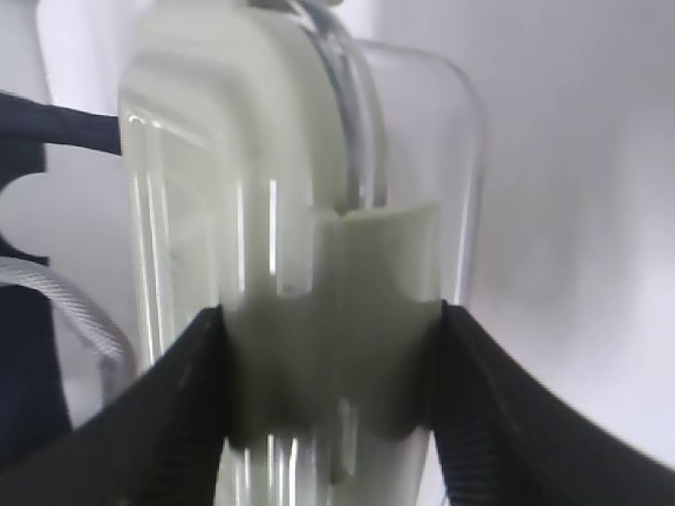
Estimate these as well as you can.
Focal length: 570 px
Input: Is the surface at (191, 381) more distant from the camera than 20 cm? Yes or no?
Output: no
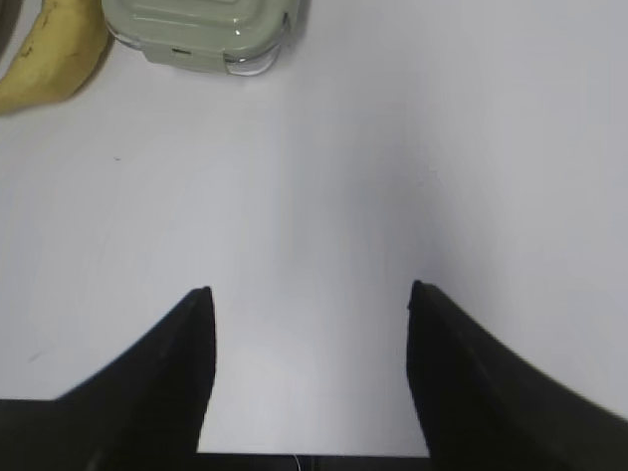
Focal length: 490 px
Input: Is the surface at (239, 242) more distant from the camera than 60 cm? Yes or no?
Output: no
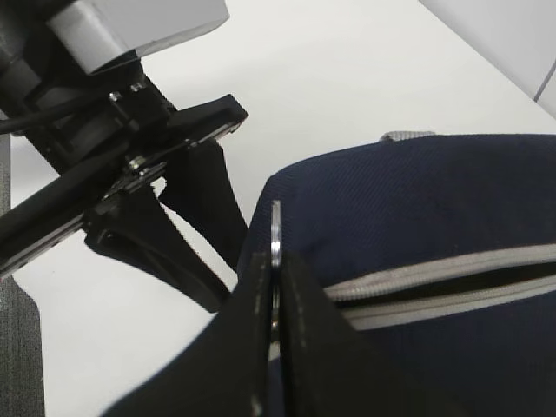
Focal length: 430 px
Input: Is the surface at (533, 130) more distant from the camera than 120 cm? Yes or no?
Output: no
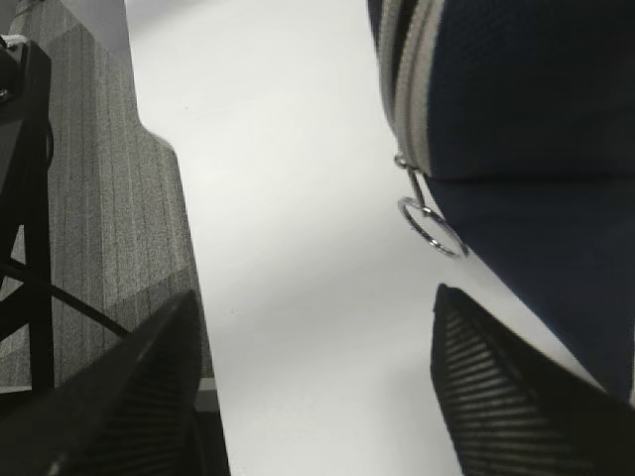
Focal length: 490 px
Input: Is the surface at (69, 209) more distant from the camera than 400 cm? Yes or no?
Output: no
